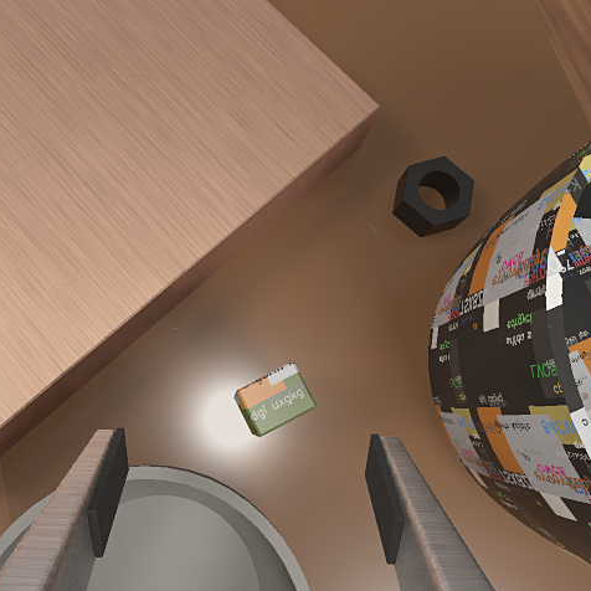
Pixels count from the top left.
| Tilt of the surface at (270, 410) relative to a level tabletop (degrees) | 0° |
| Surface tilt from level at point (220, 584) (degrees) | 0° |
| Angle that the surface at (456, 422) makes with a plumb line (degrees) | 7° |
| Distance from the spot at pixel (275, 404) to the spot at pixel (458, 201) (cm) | 13.8 cm |
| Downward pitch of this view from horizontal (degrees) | 74° |
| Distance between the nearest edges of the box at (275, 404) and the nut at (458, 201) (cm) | 9.9 cm |
